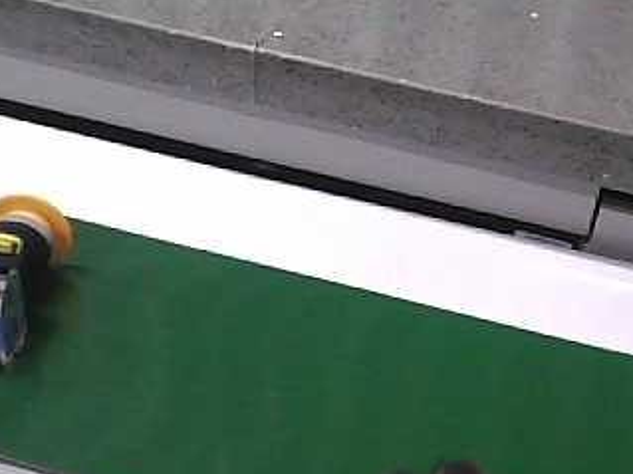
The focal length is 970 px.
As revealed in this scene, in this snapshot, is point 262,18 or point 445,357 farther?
point 262,18

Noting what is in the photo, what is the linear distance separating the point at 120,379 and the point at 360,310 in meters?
0.110

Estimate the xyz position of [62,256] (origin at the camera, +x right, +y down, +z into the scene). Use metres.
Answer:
(-0.116, 0.010, 0.467)

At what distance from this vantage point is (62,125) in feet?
2.309

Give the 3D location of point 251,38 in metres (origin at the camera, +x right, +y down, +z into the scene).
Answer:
(-0.040, -0.123, 0.625)

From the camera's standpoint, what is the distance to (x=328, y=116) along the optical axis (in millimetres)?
617

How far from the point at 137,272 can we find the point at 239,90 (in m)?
0.204

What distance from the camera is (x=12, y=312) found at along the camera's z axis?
0.405 m

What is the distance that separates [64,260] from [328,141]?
0.226 meters

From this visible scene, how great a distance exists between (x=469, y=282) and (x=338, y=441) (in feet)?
0.746

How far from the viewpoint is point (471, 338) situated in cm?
43.2

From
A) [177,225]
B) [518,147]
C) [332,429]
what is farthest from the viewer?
[177,225]

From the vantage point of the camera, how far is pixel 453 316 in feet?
1.458

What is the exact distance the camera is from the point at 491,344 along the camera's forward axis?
0.429 meters

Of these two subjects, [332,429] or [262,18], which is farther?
[262,18]

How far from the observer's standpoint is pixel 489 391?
15.89 inches

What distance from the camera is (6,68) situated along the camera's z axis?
691 millimetres

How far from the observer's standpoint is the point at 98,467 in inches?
14.37

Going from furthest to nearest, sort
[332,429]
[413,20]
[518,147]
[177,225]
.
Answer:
[413,20]
[177,225]
[518,147]
[332,429]

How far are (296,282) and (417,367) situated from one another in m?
0.078

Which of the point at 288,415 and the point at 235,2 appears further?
the point at 235,2

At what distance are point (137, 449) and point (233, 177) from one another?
321 mm

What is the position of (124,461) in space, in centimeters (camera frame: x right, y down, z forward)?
(-7.0, 8.3, 36.7)
